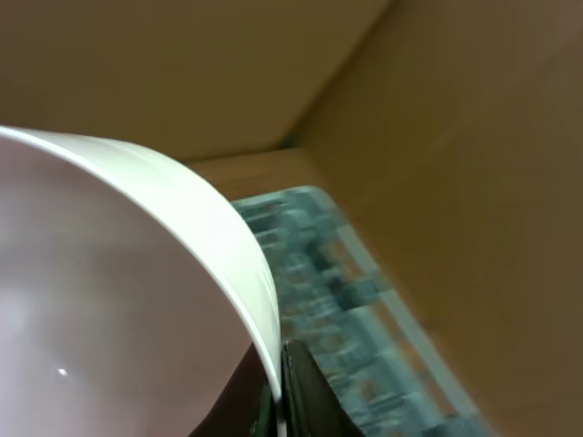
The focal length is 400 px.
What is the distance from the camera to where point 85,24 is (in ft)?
1.011

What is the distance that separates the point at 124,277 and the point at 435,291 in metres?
0.568

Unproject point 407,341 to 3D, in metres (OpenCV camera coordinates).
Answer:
(0.135, 0.144, 0.466)

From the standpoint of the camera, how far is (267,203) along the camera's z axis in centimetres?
49.1

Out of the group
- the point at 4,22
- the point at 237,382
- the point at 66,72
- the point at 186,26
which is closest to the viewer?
the point at 237,382

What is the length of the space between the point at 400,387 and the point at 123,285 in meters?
0.423

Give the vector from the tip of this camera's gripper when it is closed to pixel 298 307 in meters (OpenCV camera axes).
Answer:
(0.011, 0.074, 0.386)

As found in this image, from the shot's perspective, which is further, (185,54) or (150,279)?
(185,54)

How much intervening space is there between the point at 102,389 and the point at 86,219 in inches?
2.40

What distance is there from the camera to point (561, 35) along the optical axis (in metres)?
0.446

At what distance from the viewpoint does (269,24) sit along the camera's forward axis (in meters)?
0.441

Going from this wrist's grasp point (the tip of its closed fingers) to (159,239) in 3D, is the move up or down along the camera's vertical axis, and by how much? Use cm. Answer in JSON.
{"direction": "up", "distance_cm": 2.8}

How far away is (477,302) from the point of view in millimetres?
582

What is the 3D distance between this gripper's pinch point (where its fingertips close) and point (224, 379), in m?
0.045

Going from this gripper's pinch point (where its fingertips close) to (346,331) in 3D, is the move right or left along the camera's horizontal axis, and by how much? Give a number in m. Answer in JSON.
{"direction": "right", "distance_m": 0.071}

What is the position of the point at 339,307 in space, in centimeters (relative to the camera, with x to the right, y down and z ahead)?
(5.9, 11.0, 49.1)

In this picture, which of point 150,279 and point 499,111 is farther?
point 499,111

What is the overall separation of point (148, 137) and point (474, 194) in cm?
43.8

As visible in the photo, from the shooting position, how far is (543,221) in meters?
0.505

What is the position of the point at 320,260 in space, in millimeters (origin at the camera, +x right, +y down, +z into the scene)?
(35, 52, 496)

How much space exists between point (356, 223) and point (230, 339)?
56.8cm

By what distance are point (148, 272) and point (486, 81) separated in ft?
1.679

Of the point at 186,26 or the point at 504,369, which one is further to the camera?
the point at 504,369

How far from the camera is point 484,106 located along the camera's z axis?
0.513 meters

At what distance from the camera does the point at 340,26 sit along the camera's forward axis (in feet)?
1.695

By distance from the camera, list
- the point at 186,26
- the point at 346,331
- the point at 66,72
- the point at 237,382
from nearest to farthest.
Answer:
the point at 237,382, the point at 66,72, the point at 186,26, the point at 346,331

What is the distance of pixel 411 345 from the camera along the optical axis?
0.465 meters
